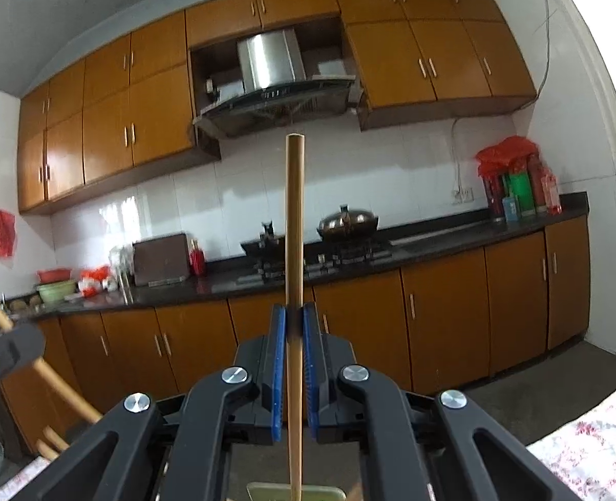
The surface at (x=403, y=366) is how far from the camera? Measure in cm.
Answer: 129.3 cm
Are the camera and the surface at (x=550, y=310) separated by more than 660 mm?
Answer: yes
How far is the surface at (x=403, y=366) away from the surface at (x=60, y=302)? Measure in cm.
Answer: 202.7 cm
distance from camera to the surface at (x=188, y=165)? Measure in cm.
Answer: 175.3 cm
